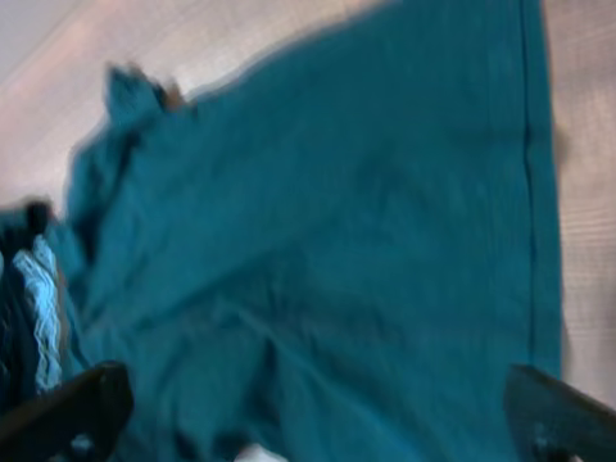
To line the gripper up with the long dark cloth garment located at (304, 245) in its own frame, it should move 1 centimetre left and 7 centimetres down.
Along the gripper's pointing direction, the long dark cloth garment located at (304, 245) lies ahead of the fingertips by 21 centimetres.
